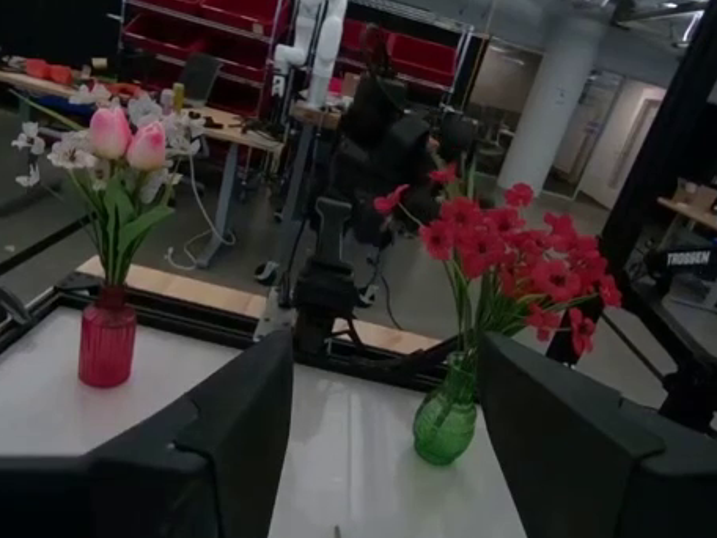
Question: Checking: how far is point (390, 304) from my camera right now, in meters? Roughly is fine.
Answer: I'd say 3.09 m.

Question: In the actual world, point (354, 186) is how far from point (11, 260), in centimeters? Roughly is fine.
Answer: Roughly 242 cm.

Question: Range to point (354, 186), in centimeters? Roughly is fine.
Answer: It's 63 cm away.

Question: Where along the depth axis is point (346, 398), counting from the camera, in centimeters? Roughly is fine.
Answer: Depth: 71 cm.

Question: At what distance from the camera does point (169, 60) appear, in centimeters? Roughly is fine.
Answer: About 343 cm.

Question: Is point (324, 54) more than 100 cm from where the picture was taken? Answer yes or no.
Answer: yes

